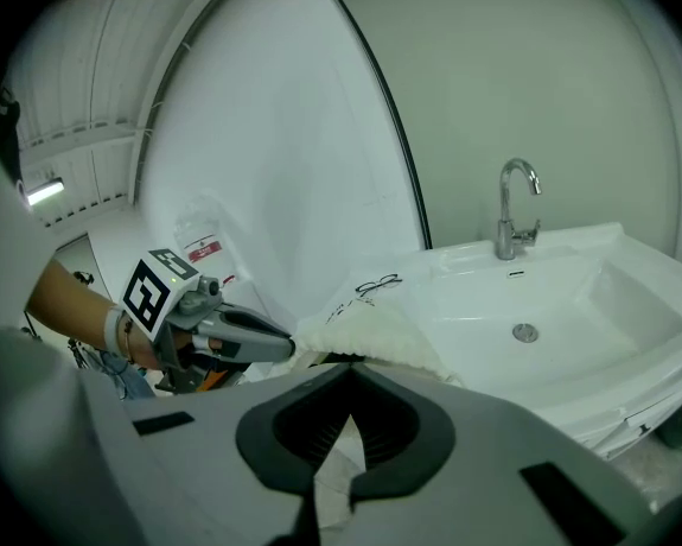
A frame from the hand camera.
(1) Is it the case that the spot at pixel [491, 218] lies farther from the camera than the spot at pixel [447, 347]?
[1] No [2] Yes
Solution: 2
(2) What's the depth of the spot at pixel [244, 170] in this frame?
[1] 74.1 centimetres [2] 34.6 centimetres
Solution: 1
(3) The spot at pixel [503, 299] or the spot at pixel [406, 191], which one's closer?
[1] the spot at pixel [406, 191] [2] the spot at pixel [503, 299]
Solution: 2
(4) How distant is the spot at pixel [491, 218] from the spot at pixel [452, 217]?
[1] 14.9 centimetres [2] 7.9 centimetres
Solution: 1
